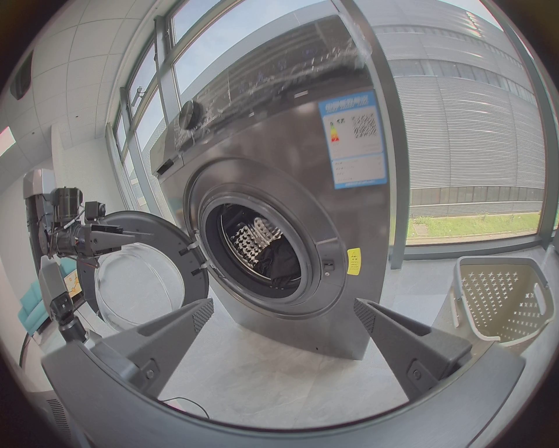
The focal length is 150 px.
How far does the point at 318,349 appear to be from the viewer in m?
0.427

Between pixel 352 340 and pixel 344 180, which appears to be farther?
pixel 352 340

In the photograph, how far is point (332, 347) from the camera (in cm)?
37.9

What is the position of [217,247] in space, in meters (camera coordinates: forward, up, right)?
(0.433, -0.071, -0.187)

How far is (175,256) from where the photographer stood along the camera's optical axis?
0.379 meters

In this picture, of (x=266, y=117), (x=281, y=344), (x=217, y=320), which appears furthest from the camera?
(x=217, y=320)

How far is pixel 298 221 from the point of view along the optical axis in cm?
24.1

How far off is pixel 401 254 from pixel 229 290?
82.4 centimetres

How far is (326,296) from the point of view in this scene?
291 millimetres

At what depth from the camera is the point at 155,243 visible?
1.131 ft

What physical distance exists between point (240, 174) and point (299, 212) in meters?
0.117

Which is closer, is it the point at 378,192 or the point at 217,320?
the point at 378,192

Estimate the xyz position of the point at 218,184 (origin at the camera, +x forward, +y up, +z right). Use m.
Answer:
(0.281, 0.077, -0.121)

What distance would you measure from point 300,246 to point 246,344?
59.8 cm

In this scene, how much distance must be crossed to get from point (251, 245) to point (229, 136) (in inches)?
19.69

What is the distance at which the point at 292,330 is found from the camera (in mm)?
423

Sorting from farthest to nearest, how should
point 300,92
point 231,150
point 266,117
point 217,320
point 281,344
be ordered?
point 217,320 > point 281,344 > point 231,150 > point 266,117 > point 300,92

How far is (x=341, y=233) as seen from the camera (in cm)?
21.2

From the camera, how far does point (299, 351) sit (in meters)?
0.478

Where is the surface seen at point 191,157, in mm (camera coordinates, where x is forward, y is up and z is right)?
(270, 138, -184)

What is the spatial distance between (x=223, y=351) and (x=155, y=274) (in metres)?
0.472

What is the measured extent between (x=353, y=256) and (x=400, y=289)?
0.638 metres

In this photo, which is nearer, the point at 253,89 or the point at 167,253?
the point at 253,89
